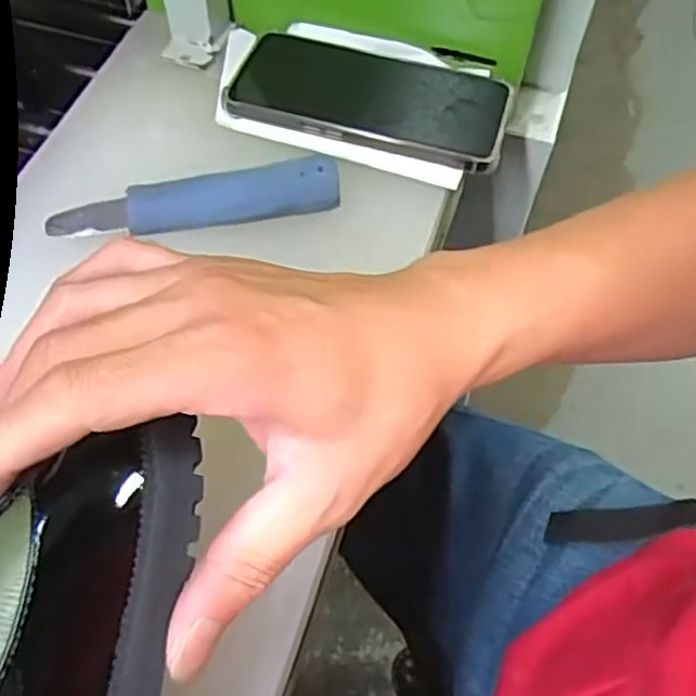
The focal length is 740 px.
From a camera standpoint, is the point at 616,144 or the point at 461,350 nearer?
the point at 461,350

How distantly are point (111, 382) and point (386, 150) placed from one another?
0.269 metres

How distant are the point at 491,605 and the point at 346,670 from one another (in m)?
0.573

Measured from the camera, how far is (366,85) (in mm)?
491

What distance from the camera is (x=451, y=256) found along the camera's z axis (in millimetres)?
279

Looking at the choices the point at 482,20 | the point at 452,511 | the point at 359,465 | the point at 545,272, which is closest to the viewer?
the point at 359,465

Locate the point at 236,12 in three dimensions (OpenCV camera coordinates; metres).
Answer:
(-0.074, -0.222, 0.491)

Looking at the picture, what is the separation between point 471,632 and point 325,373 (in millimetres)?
311

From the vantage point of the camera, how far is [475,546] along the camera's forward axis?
1.745 feet

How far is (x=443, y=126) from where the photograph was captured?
51.5 cm

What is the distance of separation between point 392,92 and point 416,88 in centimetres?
1.7

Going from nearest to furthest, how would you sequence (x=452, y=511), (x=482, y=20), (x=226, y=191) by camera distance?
(x=226, y=191) → (x=482, y=20) → (x=452, y=511)

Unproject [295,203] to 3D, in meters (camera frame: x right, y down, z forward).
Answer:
(-0.029, -0.079, 0.401)

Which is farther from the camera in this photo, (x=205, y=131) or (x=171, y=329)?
(x=205, y=131)

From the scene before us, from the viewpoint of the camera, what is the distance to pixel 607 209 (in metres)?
0.311

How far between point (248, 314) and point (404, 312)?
55 mm

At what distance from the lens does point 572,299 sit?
26.9cm

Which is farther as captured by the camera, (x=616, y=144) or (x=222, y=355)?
(x=616, y=144)

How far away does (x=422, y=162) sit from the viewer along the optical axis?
42.7 centimetres

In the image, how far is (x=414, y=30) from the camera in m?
0.470

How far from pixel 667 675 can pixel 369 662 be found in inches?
31.10

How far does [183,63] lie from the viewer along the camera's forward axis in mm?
479

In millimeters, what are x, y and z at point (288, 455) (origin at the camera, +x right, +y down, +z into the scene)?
(-19, 34, 235)
